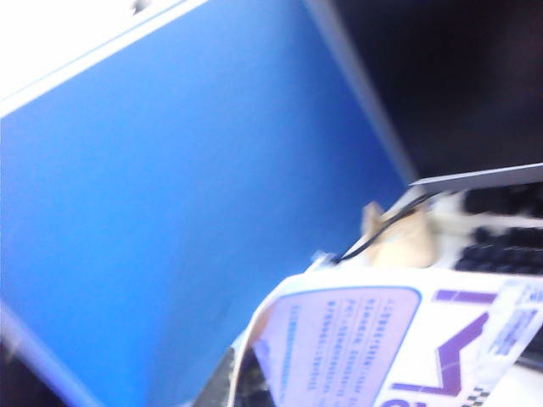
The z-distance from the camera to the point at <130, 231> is forty-eight centimetres.
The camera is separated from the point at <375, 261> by fifty-three centimetres.
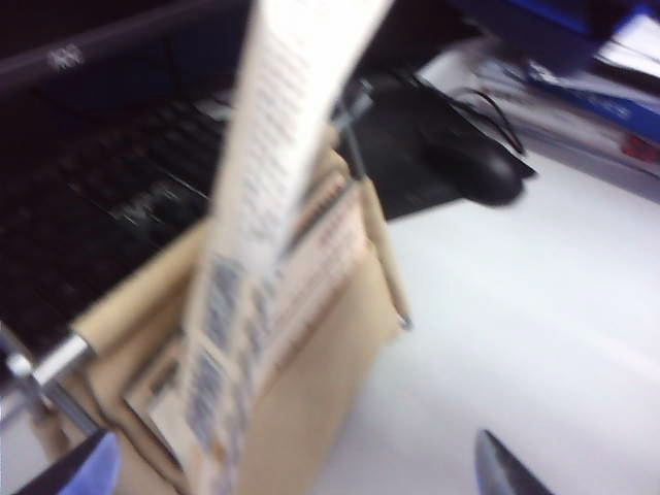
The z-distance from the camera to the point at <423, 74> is sixty-five centimetres.
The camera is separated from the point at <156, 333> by seventeen centimetres.
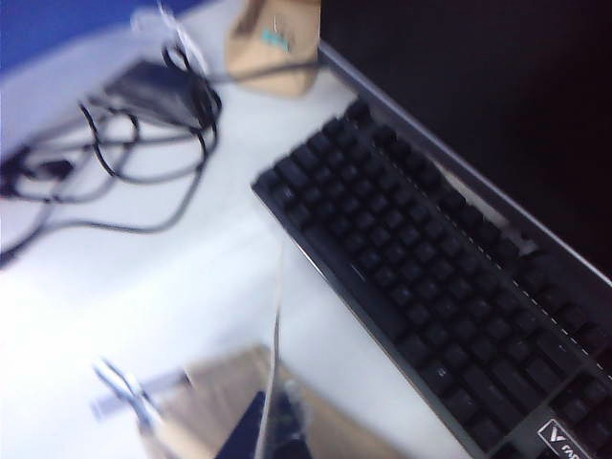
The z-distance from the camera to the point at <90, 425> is thirty-four centimetres.
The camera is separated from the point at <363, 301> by thirty-four centimetres.
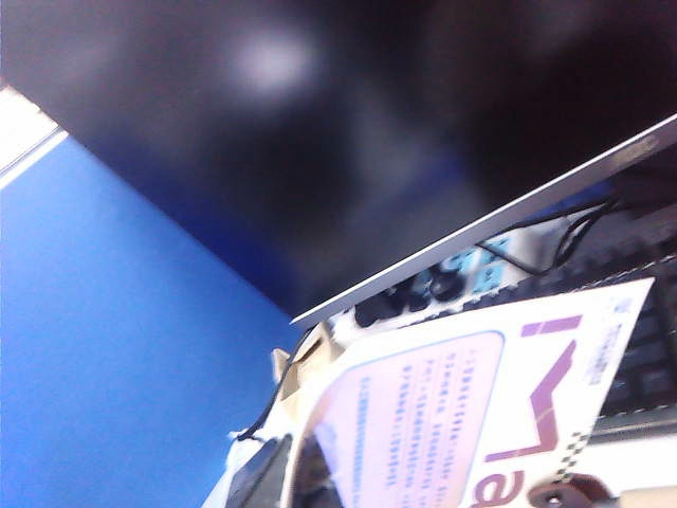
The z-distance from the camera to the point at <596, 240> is thirty-nine centimetres.
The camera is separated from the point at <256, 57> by twenty-nine centimetres.
